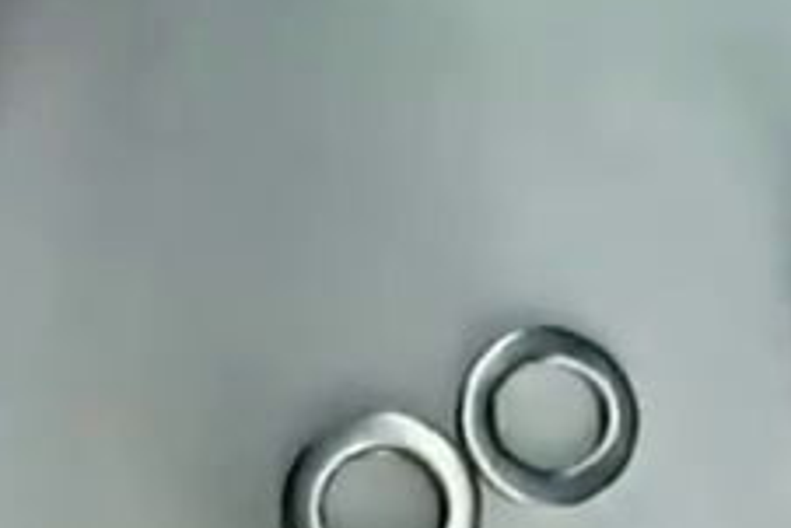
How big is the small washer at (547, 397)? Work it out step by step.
Actual size ≈ 3.4 cm
Opposite edges: (547, 326), (547, 505)
Size in the image = 505 - 326 = 179 px
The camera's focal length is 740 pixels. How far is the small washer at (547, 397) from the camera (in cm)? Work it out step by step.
Depth = focal length × actual size / size in the image = 740 × 3.4 / 179 = 14.1 cm
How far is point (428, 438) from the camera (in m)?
0.134
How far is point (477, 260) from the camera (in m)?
0.147
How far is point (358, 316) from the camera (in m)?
0.144
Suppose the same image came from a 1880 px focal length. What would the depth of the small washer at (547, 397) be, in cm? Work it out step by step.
Depth = focal length × actual size / size in the image = 1880 × 3.4 / 179 = 35.7 cm
